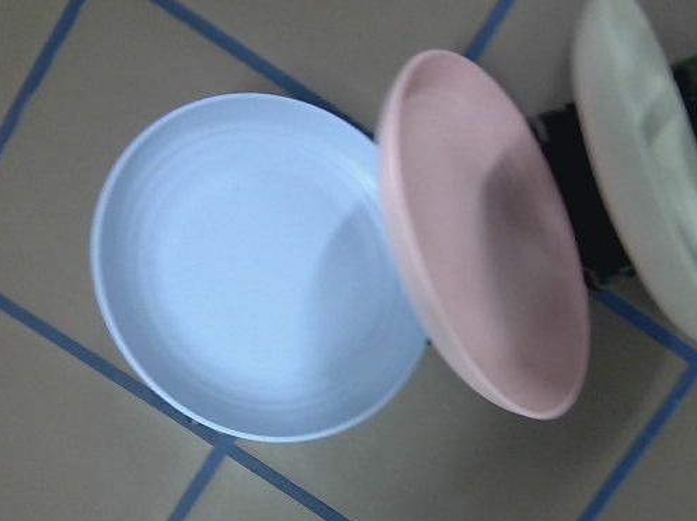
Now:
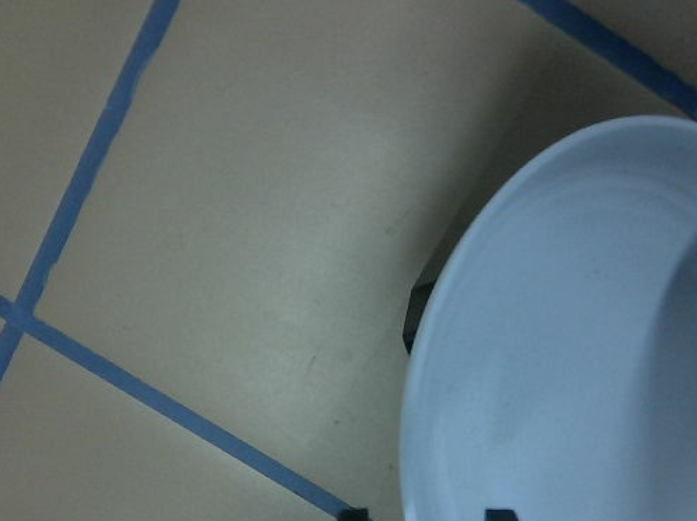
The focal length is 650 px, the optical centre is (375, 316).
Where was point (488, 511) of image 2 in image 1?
on the gripper
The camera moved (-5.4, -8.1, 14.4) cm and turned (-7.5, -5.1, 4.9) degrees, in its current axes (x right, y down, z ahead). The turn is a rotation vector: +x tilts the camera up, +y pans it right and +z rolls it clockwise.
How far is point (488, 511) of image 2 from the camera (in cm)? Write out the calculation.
Match in image 1: it moves with the camera, so can't triangulate
Depth ≈ 15.3 cm
